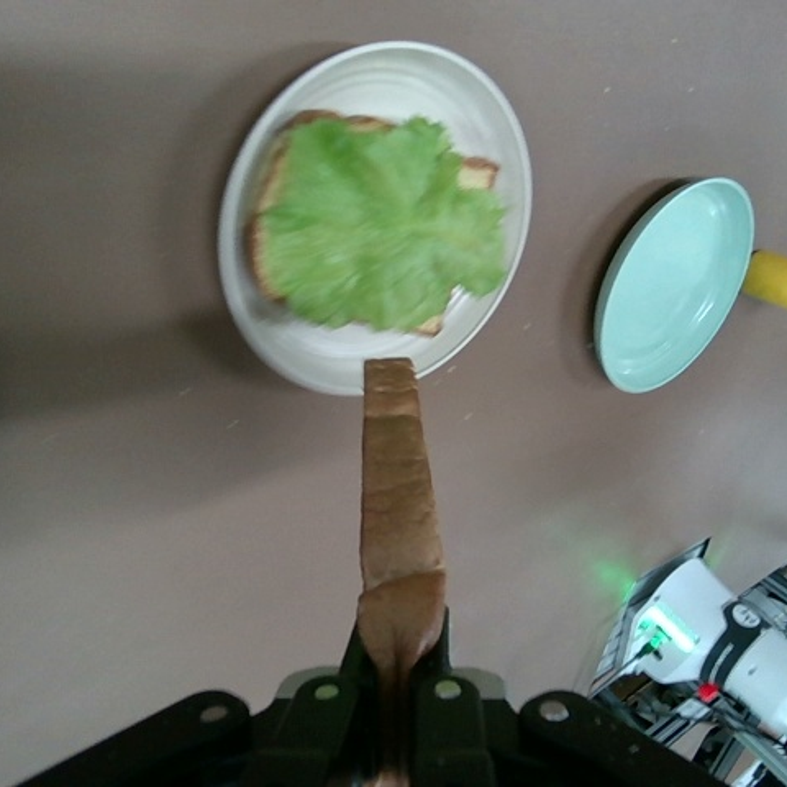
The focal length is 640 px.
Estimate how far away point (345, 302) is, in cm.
36.0
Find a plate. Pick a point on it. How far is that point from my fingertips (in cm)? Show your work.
Where the fingertips would meet: at (401, 641), depth ≈ 16.4 cm
Plate: at (394, 81), depth ≈ 34.3 cm
Forward = object depth - fingertip depth = 34.3 - 16.4 = 17.9 cm
Right of the fingertips ≈ -1.5 cm
Down from the fingertips ≈ -23.6 cm
Total distance = sqrt(forward^2 + right^2 + down^2) = sqrt(17.9^2 + (-1.5)^2 + (-23.6)^2) = 29.7 cm
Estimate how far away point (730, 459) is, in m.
0.93
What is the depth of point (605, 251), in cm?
52.7
